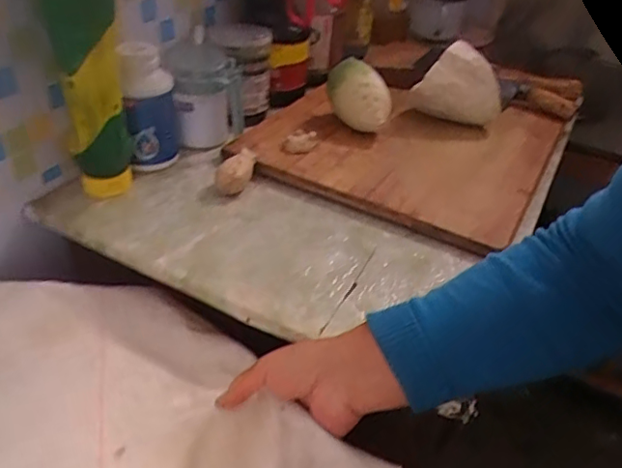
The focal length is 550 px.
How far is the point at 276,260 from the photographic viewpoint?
58.0cm

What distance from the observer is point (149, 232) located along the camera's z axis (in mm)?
598

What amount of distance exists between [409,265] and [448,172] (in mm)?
188

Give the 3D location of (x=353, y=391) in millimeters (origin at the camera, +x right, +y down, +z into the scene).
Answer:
(32, 119, 420)

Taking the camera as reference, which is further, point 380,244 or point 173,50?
point 173,50

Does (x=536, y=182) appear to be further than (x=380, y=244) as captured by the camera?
Yes

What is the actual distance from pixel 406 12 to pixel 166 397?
995 mm

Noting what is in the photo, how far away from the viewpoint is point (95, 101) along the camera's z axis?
593 millimetres

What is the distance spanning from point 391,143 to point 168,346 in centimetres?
41.7

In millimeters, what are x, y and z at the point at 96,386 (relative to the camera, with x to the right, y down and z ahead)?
(-194, 137, 499)

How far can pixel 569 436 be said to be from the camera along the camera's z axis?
129.2 cm

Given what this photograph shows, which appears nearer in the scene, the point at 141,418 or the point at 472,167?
the point at 141,418

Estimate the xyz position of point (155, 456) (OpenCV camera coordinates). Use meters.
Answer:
(-0.131, 0.186, 0.463)

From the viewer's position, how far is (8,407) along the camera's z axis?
0.46 meters

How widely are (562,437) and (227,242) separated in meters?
1.07

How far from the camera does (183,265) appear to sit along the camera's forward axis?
55.6 centimetres

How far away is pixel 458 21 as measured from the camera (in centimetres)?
147.1

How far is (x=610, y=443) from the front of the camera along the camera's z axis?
1.30 metres

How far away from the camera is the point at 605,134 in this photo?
1226 mm

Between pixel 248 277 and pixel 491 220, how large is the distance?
0.929ft

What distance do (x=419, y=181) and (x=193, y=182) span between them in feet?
0.91

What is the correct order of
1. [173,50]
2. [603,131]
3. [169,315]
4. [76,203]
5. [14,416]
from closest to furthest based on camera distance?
[14,416] < [169,315] < [76,203] < [173,50] < [603,131]

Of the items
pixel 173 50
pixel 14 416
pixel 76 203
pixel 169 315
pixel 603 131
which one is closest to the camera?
pixel 14 416
